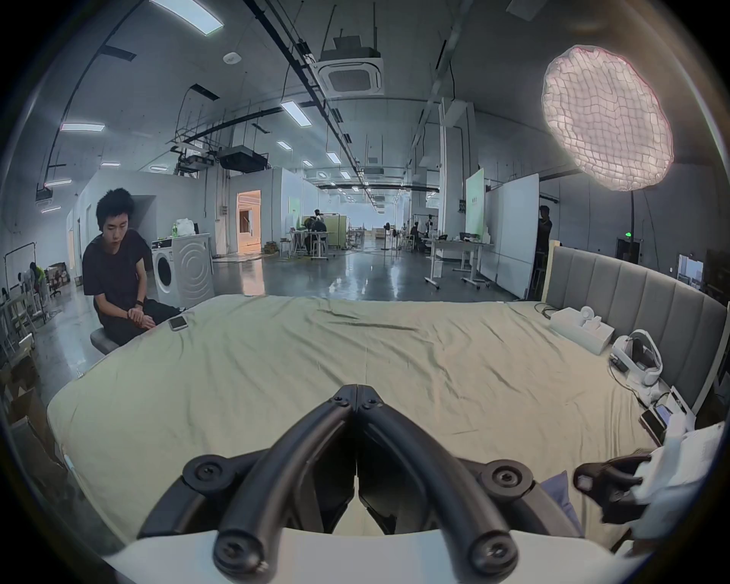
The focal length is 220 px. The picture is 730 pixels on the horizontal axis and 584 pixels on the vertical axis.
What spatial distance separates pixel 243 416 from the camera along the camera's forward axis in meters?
0.34

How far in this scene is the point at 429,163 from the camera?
252.70 inches

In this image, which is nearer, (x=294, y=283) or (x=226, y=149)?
(x=294, y=283)

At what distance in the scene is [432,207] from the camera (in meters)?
6.83

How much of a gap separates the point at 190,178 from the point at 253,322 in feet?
26.40

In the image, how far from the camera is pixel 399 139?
633.9 centimetres

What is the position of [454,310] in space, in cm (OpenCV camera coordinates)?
(41.2, 8.1, 93.3)

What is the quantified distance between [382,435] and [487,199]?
4758 millimetres

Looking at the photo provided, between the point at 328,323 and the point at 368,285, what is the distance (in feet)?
8.58

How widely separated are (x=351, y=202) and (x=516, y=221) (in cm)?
560.4

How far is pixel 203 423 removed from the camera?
0.963 ft

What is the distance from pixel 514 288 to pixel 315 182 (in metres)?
7.31

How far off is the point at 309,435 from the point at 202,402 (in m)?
0.48

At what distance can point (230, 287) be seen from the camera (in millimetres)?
3147

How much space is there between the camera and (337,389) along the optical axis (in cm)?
44.4

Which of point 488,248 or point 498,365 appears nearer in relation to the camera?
point 498,365

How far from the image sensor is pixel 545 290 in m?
1.04

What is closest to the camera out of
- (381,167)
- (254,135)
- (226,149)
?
(226,149)

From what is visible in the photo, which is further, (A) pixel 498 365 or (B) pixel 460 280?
(B) pixel 460 280

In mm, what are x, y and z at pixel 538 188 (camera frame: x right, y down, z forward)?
(2231, -1348, 1970)

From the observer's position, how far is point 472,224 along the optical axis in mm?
3963

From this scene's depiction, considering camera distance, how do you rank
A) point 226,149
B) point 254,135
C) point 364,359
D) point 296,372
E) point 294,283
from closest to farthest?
1. point 296,372
2. point 364,359
3. point 294,283
4. point 226,149
5. point 254,135

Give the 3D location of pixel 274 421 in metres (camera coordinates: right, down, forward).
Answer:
(-0.173, 0.244, 0.342)
